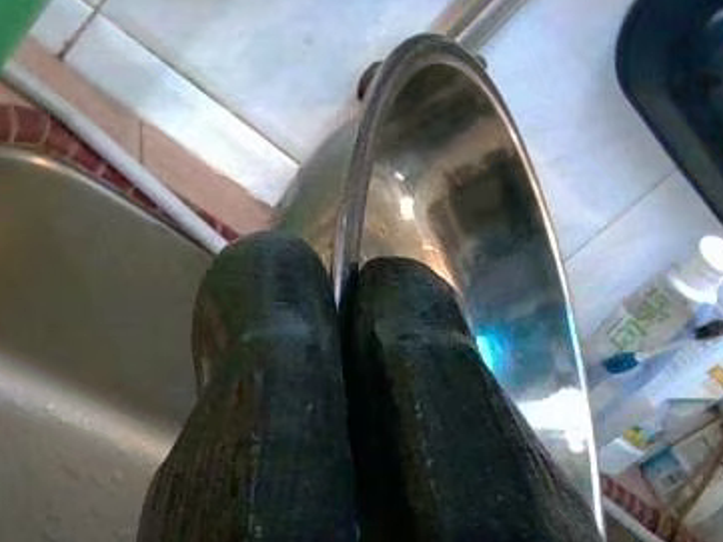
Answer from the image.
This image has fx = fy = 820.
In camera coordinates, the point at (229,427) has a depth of 2.5 in.
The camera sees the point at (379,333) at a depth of 3.3 in.
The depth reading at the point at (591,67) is 20.7 in.
